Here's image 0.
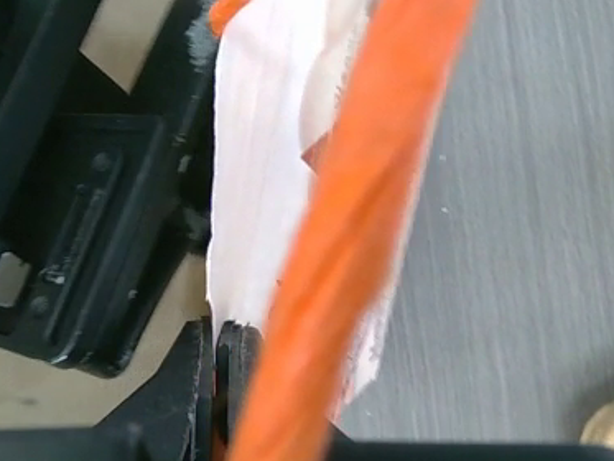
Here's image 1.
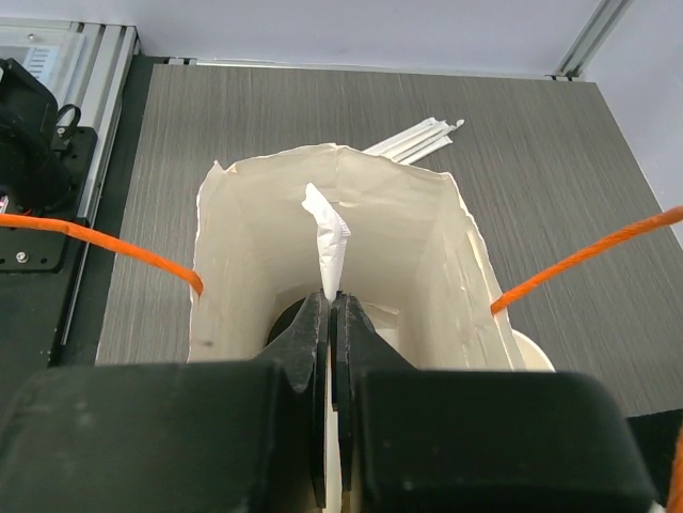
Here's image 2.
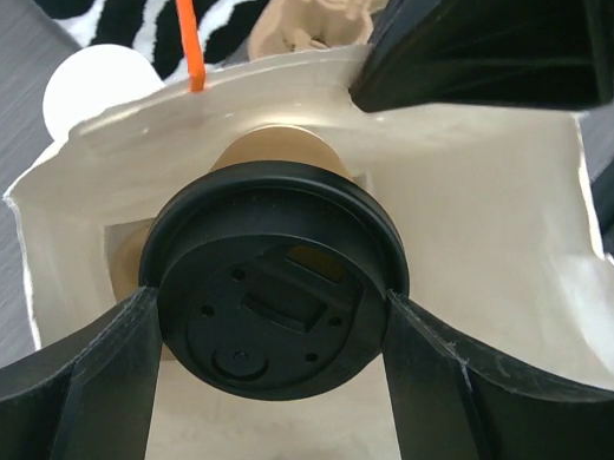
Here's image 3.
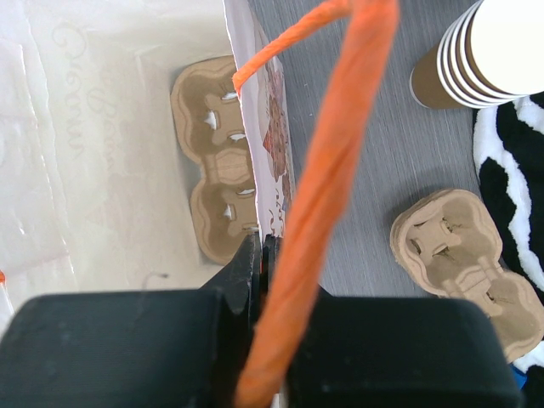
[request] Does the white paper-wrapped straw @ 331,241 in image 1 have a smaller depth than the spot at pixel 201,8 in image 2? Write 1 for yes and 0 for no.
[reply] 1
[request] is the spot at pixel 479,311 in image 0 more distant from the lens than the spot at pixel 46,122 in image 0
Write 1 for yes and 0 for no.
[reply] 1
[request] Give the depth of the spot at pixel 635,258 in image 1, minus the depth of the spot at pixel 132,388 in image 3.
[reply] 50.0 centimeters.
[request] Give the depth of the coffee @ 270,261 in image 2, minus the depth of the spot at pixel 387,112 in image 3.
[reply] -27.0 centimeters.
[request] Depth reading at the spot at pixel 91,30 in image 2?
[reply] Approx. 43.1 centimeters.
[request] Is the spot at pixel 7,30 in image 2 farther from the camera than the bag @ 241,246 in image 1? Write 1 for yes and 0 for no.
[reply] 1
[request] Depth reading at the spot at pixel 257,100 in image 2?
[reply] Approx. 17.6 centimeters.
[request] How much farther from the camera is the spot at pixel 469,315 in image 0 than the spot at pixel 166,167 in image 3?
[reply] 8.5 centimeters.
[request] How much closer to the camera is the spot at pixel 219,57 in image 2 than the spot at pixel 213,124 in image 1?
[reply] 7.7 centimeters.
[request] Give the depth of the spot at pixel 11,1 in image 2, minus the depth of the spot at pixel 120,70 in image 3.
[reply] 21.2 centimeters.
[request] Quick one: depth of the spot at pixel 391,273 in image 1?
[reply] Approx. 29.8 centimeters.
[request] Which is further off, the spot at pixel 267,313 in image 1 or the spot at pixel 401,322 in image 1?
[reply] The spot at pixel 401,322 in image 1.
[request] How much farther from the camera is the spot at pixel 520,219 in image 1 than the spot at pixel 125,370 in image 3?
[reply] 50.8 centimeters.
